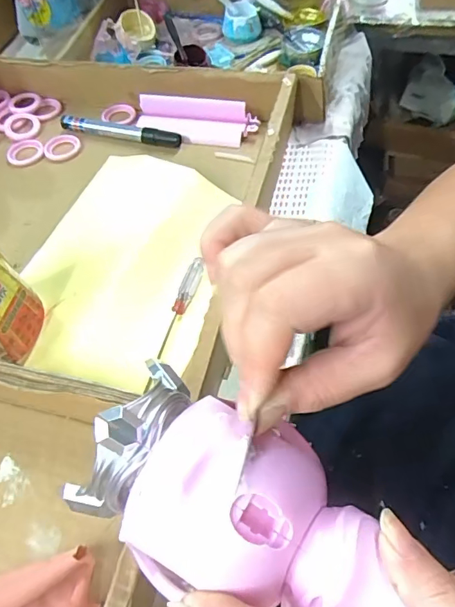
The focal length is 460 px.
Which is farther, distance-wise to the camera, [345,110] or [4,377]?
[345,110]

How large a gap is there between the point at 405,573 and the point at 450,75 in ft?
2.892

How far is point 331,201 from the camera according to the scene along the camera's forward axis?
42.2 cm

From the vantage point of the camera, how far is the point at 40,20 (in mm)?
513

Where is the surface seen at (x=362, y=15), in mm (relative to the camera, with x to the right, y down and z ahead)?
(172, -367, 587)

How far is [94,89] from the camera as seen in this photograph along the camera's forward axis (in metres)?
0.500

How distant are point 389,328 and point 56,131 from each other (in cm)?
45.9

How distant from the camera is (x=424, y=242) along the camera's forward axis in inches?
9.16

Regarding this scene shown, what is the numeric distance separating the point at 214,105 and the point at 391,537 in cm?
41.1

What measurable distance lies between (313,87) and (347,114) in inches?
2.37

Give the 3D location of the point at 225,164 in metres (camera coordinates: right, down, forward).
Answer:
(-0.002, -0.137, 0.452)

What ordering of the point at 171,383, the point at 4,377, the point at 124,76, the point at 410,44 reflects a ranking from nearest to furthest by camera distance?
the point at 171,383
the point at 4,377
the point at 124,76
the point at 410,44

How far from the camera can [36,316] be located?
0.348 metres

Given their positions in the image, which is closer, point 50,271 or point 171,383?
point 171,383

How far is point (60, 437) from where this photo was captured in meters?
0.314

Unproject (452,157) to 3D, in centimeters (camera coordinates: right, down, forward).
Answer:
(38.8, -25.1, 79.3)

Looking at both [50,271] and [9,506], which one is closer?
[9,506]

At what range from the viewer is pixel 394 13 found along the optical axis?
1.915ft

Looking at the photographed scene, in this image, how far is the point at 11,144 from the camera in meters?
0.482

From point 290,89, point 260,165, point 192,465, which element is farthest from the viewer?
point 290,89

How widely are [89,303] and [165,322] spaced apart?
0.200 ft

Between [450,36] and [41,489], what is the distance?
659mm

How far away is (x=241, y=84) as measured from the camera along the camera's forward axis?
0.456 meters
